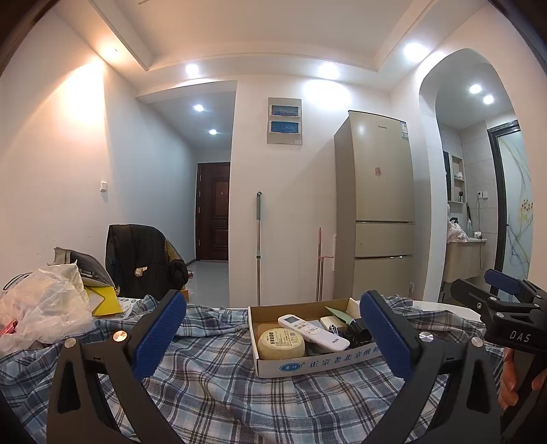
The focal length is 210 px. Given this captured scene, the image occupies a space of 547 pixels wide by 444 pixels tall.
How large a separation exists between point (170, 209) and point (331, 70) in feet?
10.023

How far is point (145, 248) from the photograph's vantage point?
1303 mm

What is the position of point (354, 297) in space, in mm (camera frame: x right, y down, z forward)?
(575, 475, 1366)

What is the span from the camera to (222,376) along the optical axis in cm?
24.8

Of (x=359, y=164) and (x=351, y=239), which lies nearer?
(x=359, y=164)

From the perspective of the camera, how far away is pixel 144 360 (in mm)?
60

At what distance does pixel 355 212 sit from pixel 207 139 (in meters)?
3.379

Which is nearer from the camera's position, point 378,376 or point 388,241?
point 378,376

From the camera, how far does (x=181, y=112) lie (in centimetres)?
247.8

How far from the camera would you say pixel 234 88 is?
75.21 inches

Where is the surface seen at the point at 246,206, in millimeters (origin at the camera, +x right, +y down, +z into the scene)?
(-230, -207, 1808)

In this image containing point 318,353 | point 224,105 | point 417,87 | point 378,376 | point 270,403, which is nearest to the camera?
point 270,403

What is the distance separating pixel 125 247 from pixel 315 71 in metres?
2.330

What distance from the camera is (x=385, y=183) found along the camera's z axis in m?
1.314

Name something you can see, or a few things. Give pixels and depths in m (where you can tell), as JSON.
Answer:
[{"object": "plastic bag", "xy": [41, 314]}, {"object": "white remote", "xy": [313, 333], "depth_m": 0.323}, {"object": "round yellow tin", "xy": [280, 343], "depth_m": 0.276}, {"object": "plaid cloth", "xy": [222, 392], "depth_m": 0.199}, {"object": "shallow cardboard box", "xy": [307, 363], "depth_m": 0.256}]

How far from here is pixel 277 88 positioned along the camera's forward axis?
1.761m

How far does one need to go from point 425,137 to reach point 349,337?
6.220 feet

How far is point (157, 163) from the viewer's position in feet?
8.512
